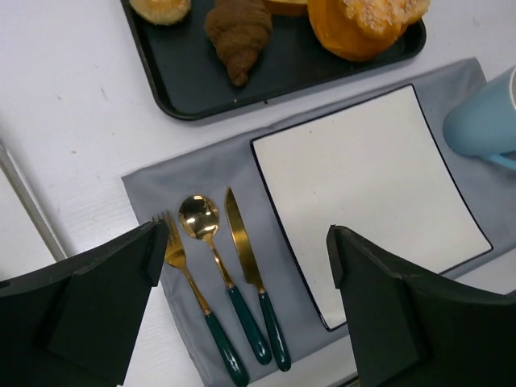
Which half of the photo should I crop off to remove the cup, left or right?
right

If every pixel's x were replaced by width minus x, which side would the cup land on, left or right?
left

